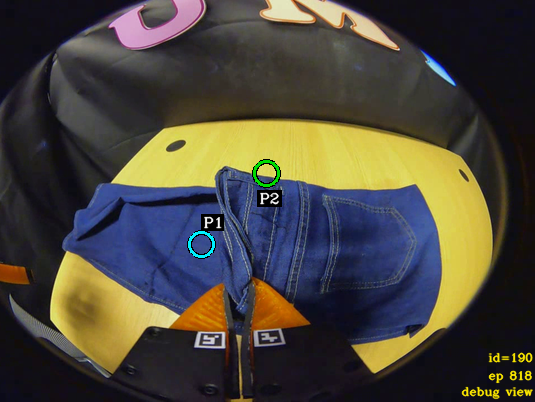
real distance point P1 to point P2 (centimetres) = 16.9
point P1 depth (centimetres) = 20.1
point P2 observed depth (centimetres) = 30.3
